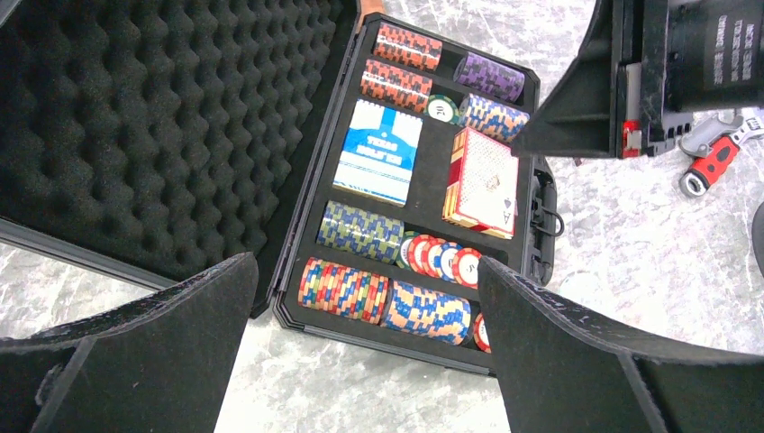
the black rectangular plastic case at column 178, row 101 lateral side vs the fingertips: left
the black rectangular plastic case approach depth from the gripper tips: 4.9 inches
